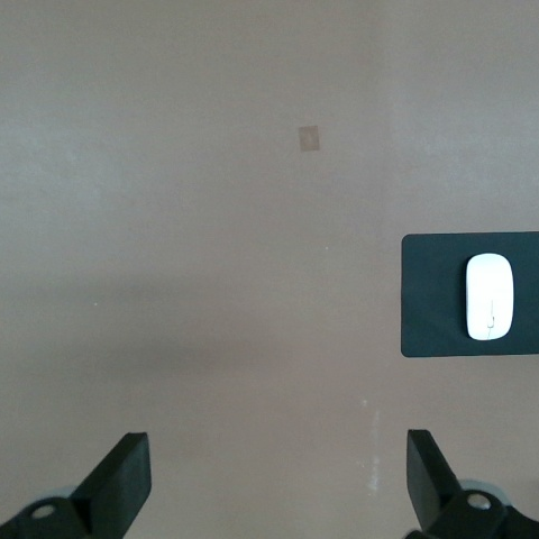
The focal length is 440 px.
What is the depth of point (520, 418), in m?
0.588
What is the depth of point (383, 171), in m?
0.538
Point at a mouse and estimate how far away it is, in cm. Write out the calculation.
Pixel: (490, 277)
Endpoints: (490, 253), (490, 339)
Apparent size = 339 - 253 = 86 px
Real size ≈ 11.0 cm
Depth = focal length * real size / apparent size = 440 * 11.0 / 86 = 56.3 cm
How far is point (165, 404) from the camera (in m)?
0.584
